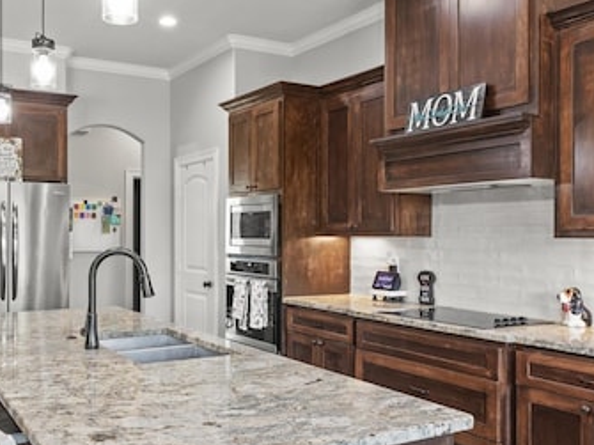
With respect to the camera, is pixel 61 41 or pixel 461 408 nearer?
pixel 461 408

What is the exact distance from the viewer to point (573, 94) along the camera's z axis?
321 cm

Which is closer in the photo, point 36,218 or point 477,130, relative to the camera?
point 477,130

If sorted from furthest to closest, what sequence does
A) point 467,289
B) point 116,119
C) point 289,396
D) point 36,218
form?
point 116,119 > point 36,218 > point 467,289 > point 289,396

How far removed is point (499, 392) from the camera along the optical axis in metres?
3.16

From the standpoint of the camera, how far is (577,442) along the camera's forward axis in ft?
9.50

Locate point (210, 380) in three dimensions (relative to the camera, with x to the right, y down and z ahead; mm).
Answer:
(-271, 490, 2047)

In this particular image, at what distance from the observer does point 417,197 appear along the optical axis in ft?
14.3

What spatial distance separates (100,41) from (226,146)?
1362 mm

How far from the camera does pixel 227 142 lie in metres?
5.59

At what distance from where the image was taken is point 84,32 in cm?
522

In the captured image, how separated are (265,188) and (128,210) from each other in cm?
398

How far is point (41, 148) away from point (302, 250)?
227cm

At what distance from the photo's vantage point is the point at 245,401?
1.80 m

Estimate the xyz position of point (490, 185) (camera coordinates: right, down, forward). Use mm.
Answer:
(1009, -194, 3654)

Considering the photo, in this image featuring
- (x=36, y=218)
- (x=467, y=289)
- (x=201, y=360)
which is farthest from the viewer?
(x=36, y=218)

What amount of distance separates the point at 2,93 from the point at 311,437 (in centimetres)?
278

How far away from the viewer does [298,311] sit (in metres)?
4.53

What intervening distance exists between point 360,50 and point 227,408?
3.75 m

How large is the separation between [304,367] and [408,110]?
2.04 m

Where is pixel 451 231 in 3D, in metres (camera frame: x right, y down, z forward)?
(0.95, 0.06, 4.28)

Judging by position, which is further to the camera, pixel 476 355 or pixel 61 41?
pixel 61 41

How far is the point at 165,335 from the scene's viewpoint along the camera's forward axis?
2984 millimetres
